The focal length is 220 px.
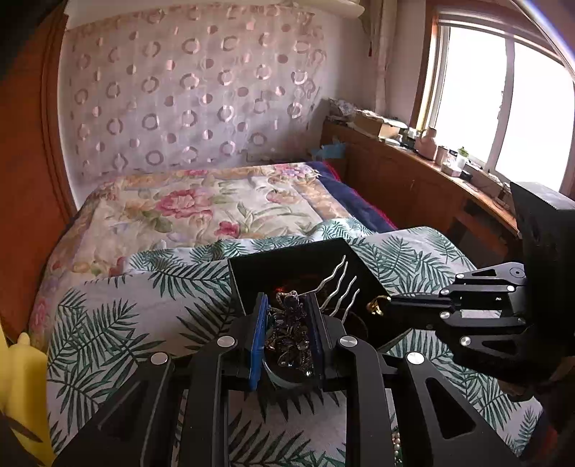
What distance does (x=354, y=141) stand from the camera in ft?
5.38

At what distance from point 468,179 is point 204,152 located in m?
2.07

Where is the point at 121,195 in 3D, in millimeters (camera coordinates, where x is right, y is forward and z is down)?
(-805, 832, -238)

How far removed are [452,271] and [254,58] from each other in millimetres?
1931

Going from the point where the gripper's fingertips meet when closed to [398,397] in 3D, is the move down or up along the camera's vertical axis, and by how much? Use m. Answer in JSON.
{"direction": "down", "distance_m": 0.020}

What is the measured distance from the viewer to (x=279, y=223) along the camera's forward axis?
0.83 metres

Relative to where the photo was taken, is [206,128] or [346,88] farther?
[346,88]

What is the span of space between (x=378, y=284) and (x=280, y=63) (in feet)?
6.48

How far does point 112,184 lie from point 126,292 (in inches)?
41.86

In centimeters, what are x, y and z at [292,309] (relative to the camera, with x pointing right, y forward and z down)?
(0.3, 12.4, 3.7)

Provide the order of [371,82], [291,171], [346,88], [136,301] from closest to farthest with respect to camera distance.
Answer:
1. [136,301]
2. [291,171]
3. [371,82]
4. [346,88]

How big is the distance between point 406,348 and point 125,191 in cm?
121.3

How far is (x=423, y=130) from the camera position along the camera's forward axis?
53.73 inches

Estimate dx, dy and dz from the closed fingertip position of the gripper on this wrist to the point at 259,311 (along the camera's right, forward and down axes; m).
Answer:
(-0.013, -0.027, -0.002)

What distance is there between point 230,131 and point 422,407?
198.2 centimetres

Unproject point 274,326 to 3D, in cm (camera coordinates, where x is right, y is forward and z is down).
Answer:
(-0.8, 12.1, 4.7)

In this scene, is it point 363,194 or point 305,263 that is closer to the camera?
point 305,263

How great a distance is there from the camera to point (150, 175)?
1.04 metres

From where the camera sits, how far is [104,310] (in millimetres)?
181

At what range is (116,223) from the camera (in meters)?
0.69

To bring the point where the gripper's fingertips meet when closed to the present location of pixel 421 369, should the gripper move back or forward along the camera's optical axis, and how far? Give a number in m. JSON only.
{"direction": "back", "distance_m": 0.072}

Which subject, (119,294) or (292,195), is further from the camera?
(292,195)

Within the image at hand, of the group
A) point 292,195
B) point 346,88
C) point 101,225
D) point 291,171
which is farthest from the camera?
point 346,88

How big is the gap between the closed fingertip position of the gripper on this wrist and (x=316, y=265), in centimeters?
11.1

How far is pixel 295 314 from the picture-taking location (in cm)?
12.3

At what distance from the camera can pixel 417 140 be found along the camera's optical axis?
1363mm

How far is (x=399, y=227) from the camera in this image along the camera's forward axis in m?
1.43
